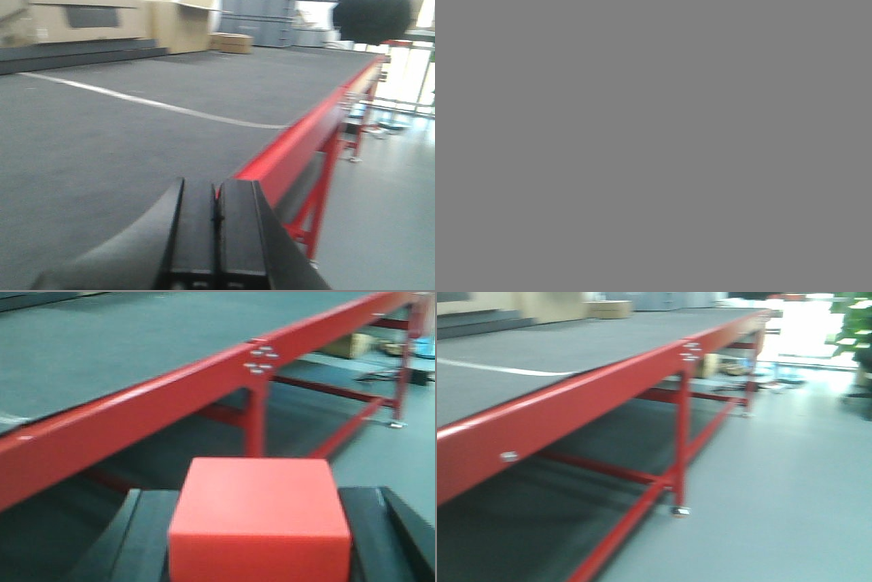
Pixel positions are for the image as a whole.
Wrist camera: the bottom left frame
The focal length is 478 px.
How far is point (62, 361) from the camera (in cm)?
100.6
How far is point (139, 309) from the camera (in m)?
1.079
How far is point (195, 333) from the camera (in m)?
1.033
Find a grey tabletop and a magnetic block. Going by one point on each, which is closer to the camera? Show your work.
Grey tabletop: at (90, 338), depth ≈ 104.8 cm
Magnetic block: at (258, 545), depth ≈ 6.4 cm
Compare the depths: 6.4 < 104.8
Answer: magnetic block
